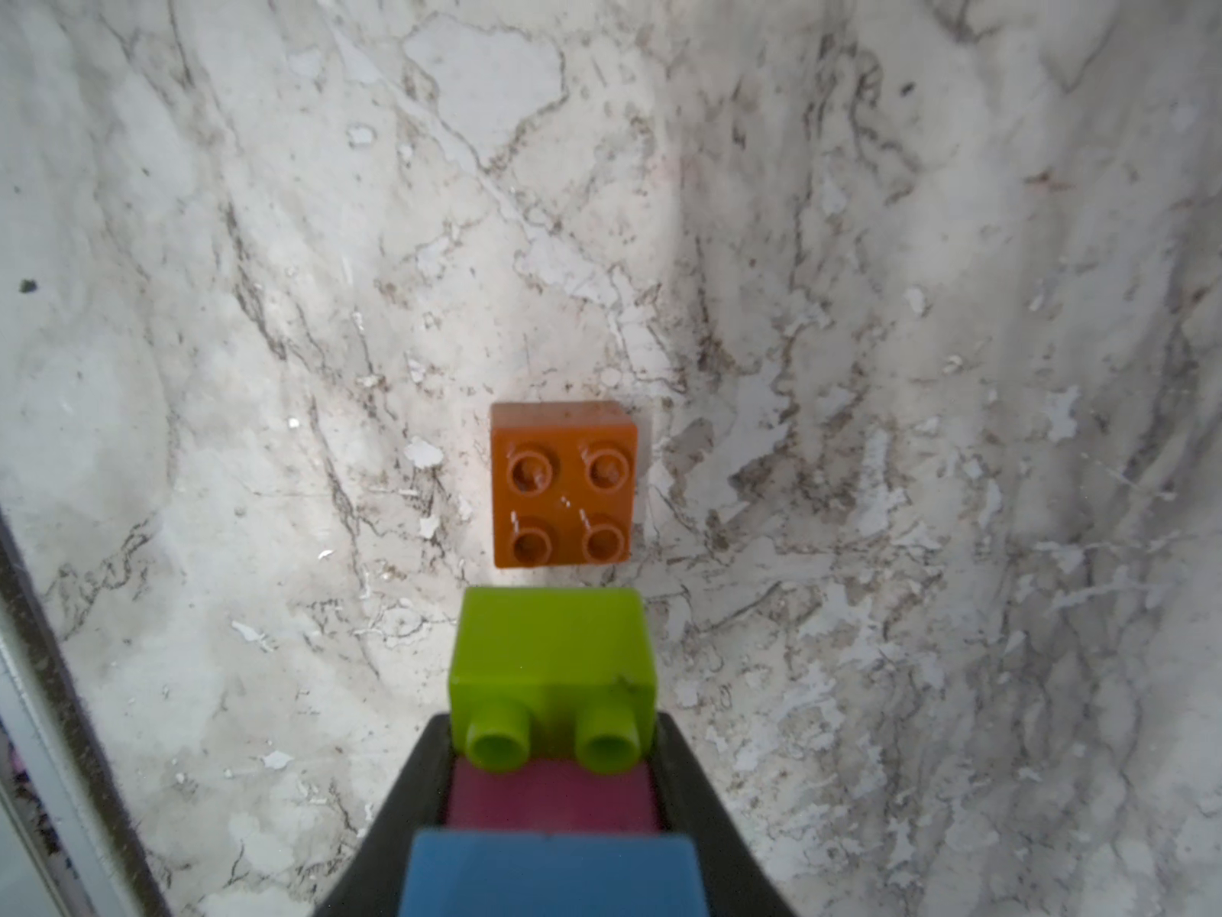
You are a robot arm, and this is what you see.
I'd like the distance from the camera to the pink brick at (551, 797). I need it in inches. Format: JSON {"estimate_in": 2.8}
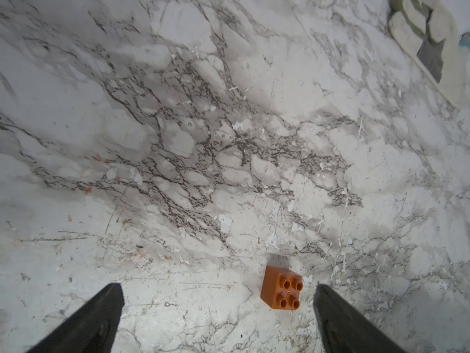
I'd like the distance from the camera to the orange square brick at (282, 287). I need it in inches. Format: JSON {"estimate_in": 7.3}
